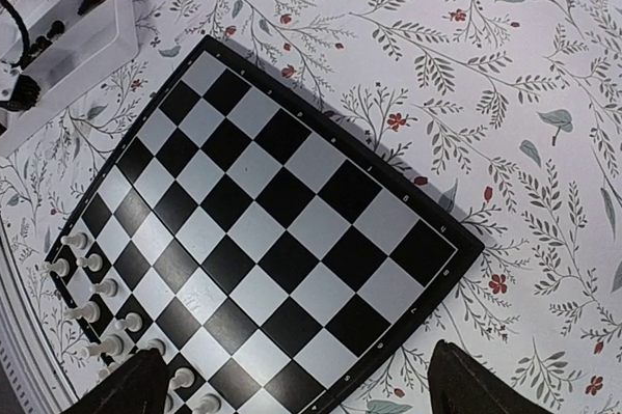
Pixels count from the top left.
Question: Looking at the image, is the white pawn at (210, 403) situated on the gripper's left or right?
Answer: Left.

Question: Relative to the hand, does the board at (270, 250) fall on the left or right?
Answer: Left.

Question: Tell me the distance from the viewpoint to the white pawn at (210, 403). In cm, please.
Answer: Roughly 22.4 cm.

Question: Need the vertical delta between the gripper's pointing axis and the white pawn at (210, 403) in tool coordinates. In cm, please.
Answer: Down by 15.1 cm.

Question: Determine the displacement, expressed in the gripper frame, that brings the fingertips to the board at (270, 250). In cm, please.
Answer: Left by 1.5 cm / down by 5.3 cm / forward by 13.6 cm.

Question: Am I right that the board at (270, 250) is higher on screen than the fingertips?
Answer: Yes.

